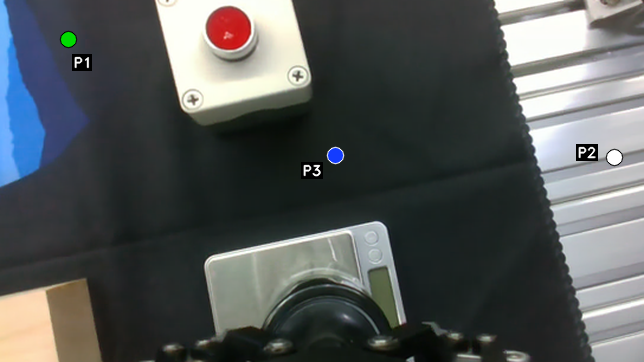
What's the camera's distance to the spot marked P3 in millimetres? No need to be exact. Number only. 385
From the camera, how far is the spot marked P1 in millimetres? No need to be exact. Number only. 385
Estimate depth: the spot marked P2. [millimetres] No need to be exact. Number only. 391
